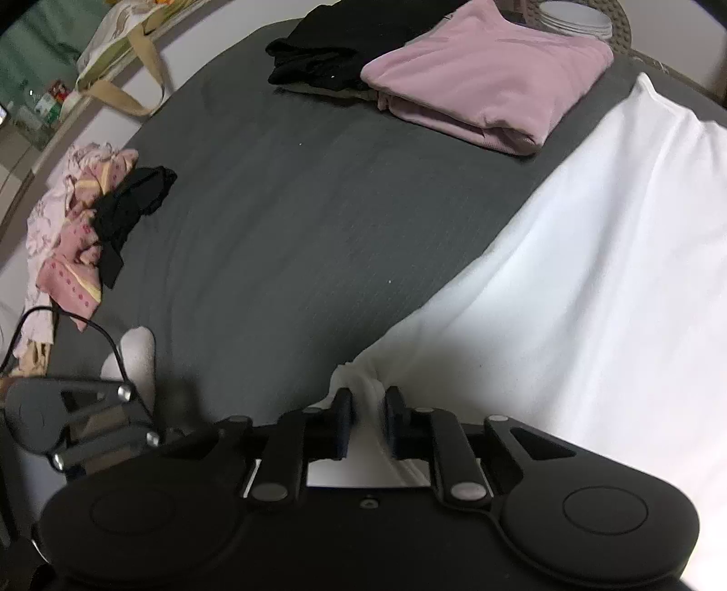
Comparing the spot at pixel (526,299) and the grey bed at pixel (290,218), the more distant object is the grey bed at pixel (290,218).
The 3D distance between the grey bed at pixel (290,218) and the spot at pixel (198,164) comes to 191 mm.
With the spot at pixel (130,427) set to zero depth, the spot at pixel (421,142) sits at 83 mm.
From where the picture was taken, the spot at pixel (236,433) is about 77 mm away.
